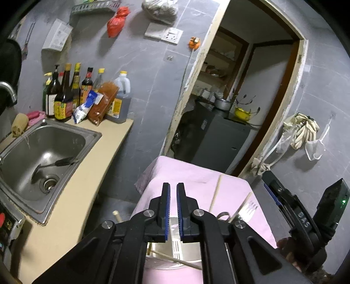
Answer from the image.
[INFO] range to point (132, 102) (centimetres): 65.3
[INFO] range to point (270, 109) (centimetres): 82.6
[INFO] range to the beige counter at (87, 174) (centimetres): 31.5
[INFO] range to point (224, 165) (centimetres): 143.0
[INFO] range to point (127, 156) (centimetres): 83.3
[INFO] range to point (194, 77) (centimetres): 61.7
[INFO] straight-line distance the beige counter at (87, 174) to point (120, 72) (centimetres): 52.7
